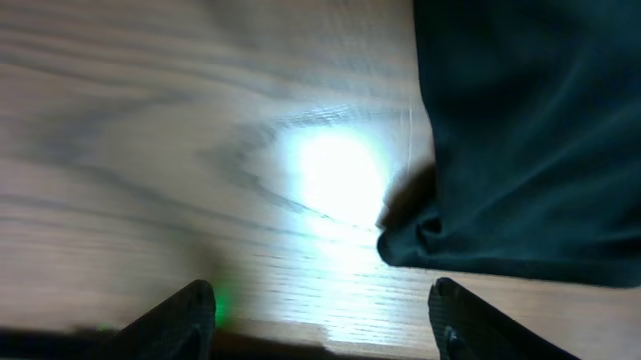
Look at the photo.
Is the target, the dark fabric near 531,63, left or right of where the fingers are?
right
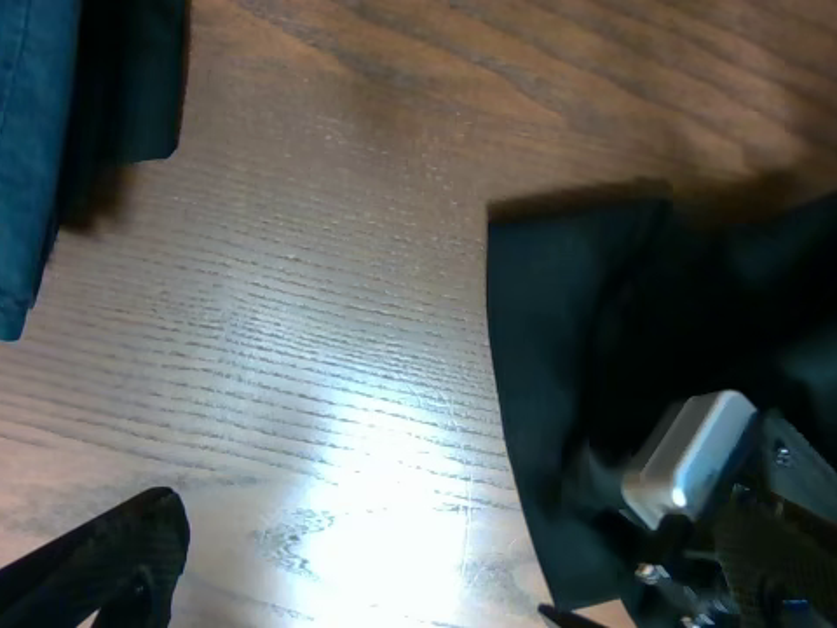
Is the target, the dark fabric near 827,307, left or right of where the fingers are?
right
